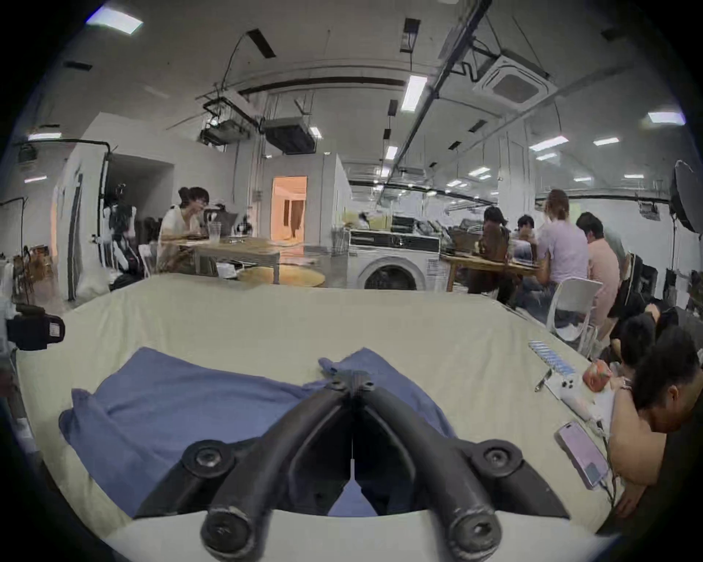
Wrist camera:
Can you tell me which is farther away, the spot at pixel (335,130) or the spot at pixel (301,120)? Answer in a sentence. Of the spot at pixel (335,130) and the spot at pixel (301,120), the one with the larger depth is the spot at pixel (335,130).
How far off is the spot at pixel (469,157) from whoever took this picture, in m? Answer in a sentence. The z-distance from the camera to the spot at pixel (469,157) is 6.28 metres.
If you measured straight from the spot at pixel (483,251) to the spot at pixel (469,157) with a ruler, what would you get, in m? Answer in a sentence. A straight line from the spot at pixel (483,251) to the spot at pixel (469,157) would be 7.66 metres long.
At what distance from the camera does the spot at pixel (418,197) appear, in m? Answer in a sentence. The camera's distance to the spot at pixel (418,197) comes out to 7.35 metres.
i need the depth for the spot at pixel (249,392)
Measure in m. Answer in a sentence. The distance between the lens and the spot at pixel (249,392) is 0.30 metres.
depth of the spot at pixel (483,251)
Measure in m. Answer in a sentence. The image puts the spot at pixel (483,251) at a depth of 1.31 metres.
